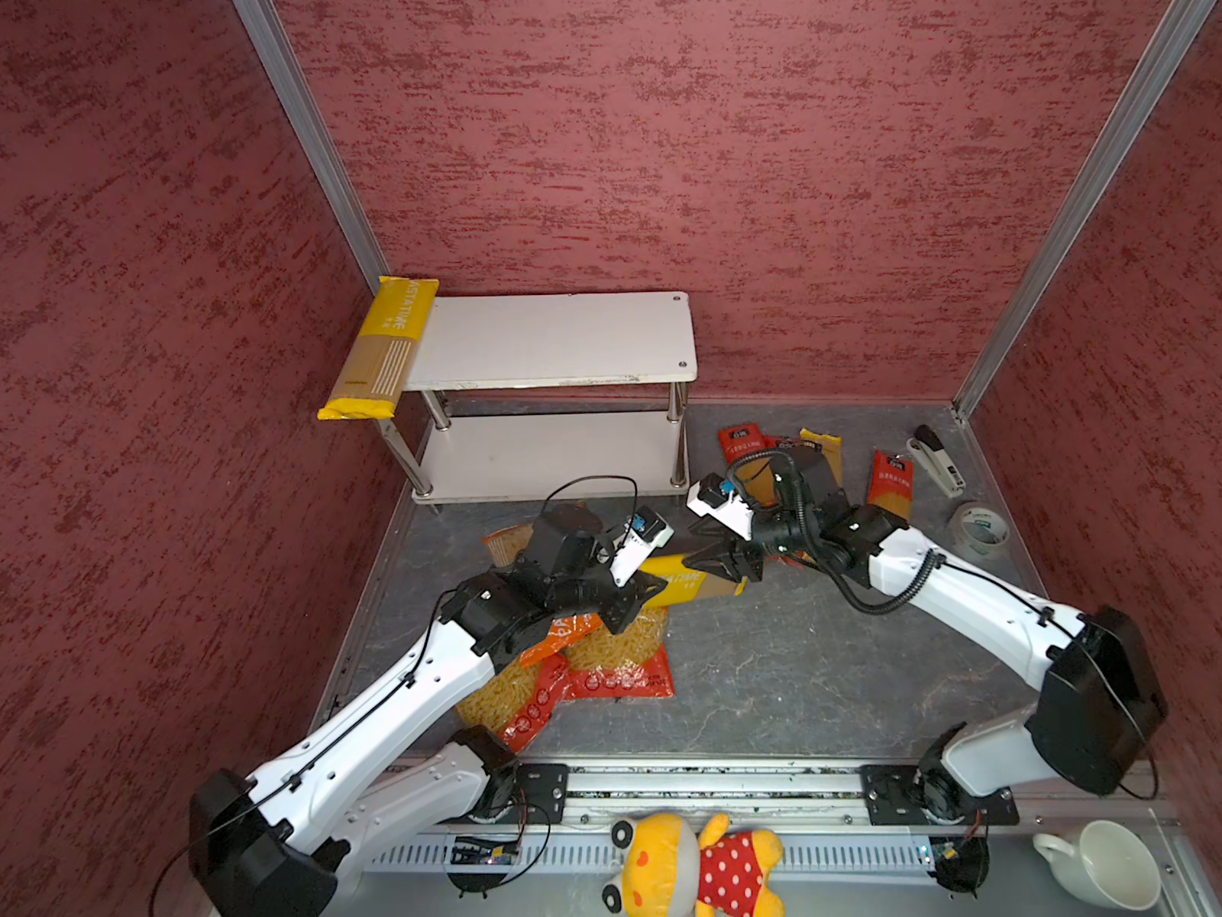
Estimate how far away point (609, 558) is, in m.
0.67
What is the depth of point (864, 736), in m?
0.81
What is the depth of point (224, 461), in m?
0.69
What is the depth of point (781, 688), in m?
0.85
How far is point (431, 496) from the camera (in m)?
1.00
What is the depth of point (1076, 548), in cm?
94.7
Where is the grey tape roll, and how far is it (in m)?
(979, 530), 1.030 m
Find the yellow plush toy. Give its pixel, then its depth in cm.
(672, 866), 64.0 cm
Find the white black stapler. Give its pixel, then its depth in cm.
(922, 443), 111.7 cm
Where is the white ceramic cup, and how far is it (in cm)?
(1104, 857), 70.7 cm
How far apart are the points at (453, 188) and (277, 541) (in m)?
0.60
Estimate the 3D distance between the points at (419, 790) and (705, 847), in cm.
34.5
